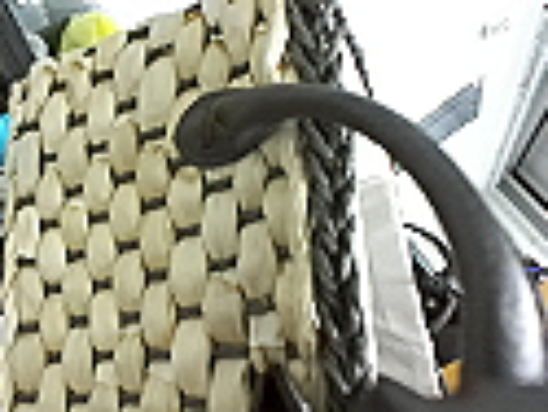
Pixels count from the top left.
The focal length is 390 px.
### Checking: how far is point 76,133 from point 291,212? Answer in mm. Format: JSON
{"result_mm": 77}

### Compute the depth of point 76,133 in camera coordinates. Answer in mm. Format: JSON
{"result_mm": 124}

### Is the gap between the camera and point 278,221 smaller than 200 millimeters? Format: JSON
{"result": true}

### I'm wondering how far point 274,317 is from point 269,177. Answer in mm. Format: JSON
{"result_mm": 37}

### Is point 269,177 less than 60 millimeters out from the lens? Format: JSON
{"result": false}

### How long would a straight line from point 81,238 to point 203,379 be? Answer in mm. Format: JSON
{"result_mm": 56}

